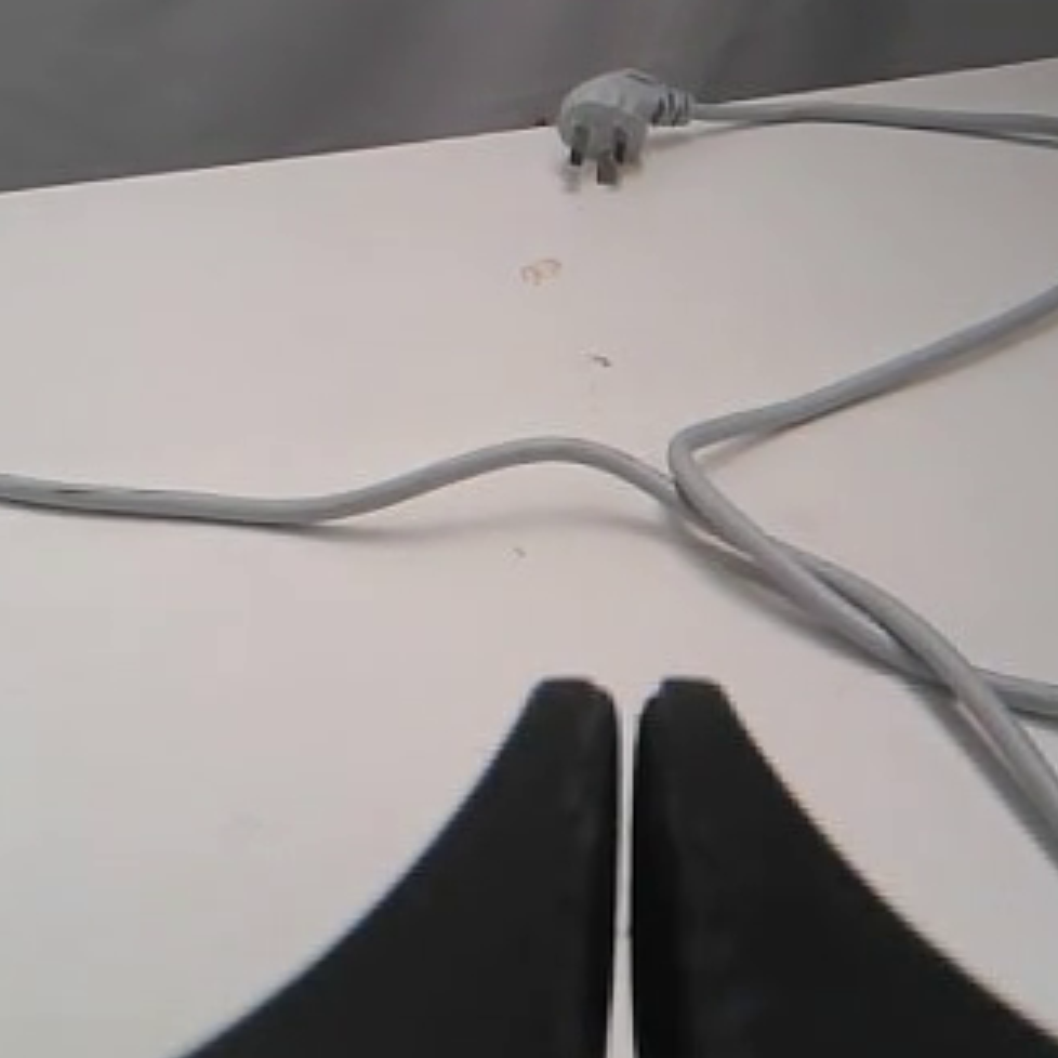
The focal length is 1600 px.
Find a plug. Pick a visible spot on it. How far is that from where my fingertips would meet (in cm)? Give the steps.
Where the fingertips would meet: pixel (624, 878), depth ≈ 12.0 cm
Plug: pixel (611, 115), depth ≈ 62.1 cm
Ahead = object depth − fingertip depth = 62.1 − 12.0 = 50.1 cm
Right of the fingertips ≈ 0.2 cm
Down from the fingertips ≈ -15.6 cm
Distance = √(ahead² + right² + down²) = √(50.1² + 0.2² + (-15.6)²) = 52.5 cm
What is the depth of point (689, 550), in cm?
43.0
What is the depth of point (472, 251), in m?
0.587
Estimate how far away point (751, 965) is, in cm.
7.6
